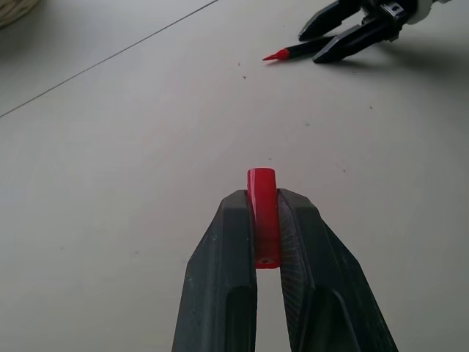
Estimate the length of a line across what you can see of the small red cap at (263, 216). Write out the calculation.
True size ≈ 3.2 cm
Endpoints: (260, 168), (268, 268)
Apparent size = √((268 − 260)² + (268 − 168)²) = 100 px
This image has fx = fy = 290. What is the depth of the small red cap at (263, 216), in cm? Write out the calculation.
Distance = focal length × true size / apparent size = 290 × 3.2 / 100 = 9.3 cm
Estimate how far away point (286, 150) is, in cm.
23.5
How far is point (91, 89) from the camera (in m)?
0.26
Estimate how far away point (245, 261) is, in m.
0.06
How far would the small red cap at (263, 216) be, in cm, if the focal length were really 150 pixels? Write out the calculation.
Distance = focal length × true size / apparent size = 150 × 3.2 / 100 = 4.8 cm
